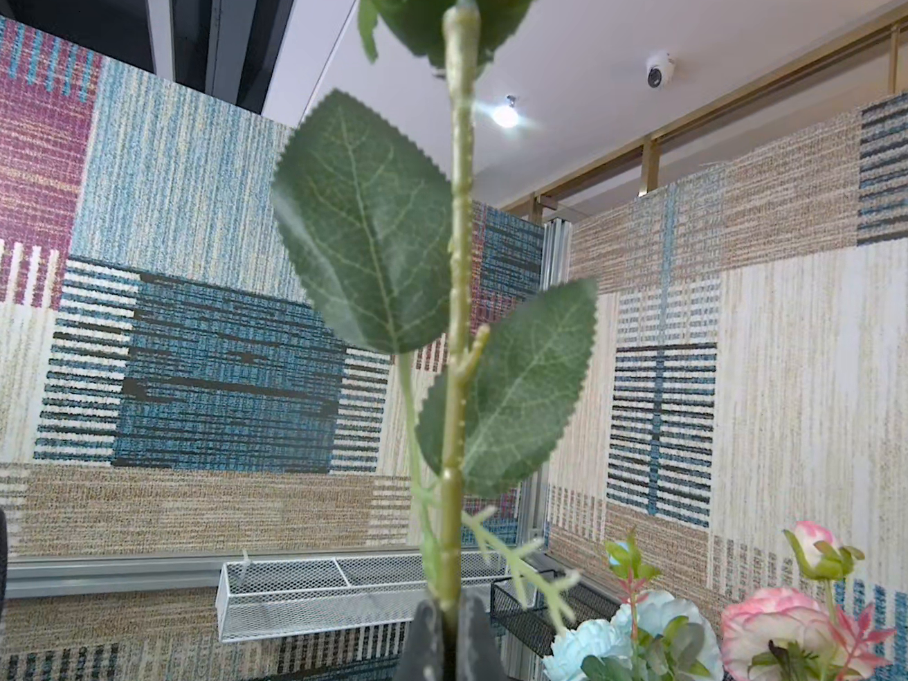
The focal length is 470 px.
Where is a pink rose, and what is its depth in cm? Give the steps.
Pixel: (781, 618)
Opposite edges: (732, 675), (815, 600)
Span in the image = sqrt((815 - 732)^2 + (675 - 600)^2) = 112 px
Actual span ≈ 7.3 cm
Distance = focal length * actual span / span in the image = 470 * 7.3 / 112 = 30.6 cm
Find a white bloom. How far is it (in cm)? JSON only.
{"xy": [596, 641], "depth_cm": 32.9}
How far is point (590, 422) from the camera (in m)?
0.74
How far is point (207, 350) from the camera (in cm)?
58.3
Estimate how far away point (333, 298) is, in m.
0.09
